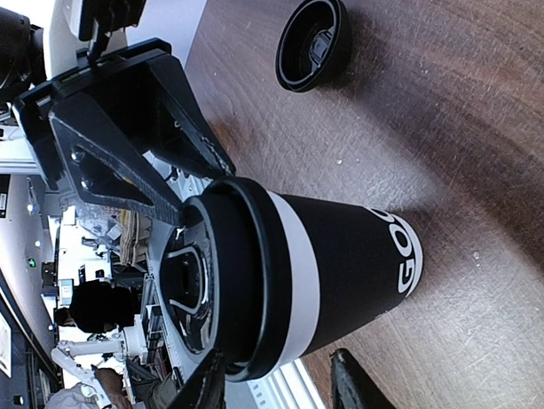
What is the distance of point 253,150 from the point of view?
33.1cm

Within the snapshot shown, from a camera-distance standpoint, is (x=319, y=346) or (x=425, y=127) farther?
(x=425, y=127)

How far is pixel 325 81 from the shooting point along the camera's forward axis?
21.9 cm

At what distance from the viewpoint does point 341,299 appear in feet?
0.362

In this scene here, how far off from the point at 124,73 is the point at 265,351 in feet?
0.473

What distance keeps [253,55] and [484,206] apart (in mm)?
305

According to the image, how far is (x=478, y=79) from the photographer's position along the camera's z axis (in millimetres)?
128

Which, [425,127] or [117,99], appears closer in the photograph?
[117,99]

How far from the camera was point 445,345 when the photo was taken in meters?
0.143

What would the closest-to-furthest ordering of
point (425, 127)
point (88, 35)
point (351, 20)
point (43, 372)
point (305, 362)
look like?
point (88, 35), point (425, 127), point (351, 20), point (305, 362), point (43, 372)

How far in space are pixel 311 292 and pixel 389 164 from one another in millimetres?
118

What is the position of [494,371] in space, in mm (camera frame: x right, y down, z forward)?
(120, 90, 114)

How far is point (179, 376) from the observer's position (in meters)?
0.623

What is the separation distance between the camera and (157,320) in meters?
0.767

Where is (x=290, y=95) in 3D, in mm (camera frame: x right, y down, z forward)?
(18, -103, 273)

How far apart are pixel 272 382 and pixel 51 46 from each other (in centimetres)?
34.8

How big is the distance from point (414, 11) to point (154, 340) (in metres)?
1.019

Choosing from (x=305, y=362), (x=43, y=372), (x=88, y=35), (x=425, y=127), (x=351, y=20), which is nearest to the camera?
(x=88, y=35)

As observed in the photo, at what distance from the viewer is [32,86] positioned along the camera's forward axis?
0.145m

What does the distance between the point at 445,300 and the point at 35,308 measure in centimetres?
520.4

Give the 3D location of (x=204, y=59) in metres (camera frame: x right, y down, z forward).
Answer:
(-0.121, -0.260, 0.489)

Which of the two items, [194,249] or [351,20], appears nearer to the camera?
[194,249]

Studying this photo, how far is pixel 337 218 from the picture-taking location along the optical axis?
0.422 feet
